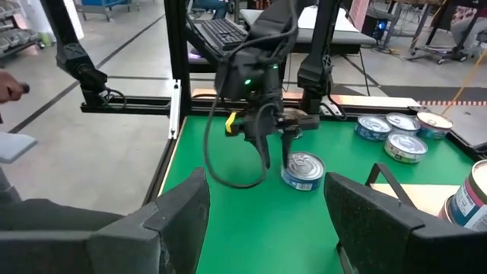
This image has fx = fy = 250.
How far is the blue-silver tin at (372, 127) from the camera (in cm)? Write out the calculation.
Actual span ≈ 7.7 cm
Edge pixels: (357, 124), (388, 132)
Span in the image = √((388 - 357)² + (132 - 124)²) = 32 px
Distance from the camera = focal length × actual span / span in the image = 250 × 7.7 / 32 = 60.2 cm
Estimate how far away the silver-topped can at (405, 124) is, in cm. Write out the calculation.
Actual span ≈ 8.6 cm
Edge pixels: (387, 121), (420, 127)
Span in the image = √((420 - 387)² + (127 - 121)²) = 34 px
Distance from the camera = focal length × actual span / span in the image = 250 × 8.6 / 34 = 63.2 cm
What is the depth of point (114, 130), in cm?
196.9
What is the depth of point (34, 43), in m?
3.16
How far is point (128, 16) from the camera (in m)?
5.11
